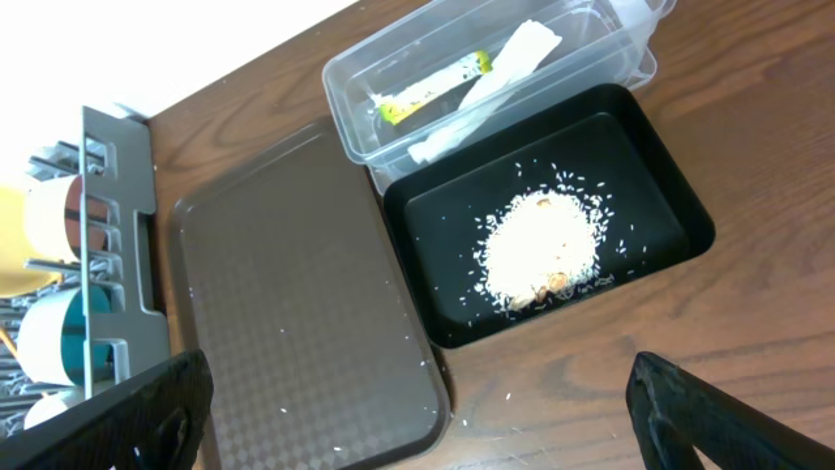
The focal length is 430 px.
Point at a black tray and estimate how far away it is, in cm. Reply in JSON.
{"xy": [592, 136], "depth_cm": 44.1}
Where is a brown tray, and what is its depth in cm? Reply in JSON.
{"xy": [296, 311], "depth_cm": 50.1}
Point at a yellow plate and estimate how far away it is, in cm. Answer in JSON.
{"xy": [21, 280], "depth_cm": 54.7}
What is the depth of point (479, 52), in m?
0.472
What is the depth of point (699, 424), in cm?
7.1
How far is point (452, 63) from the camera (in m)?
0.498
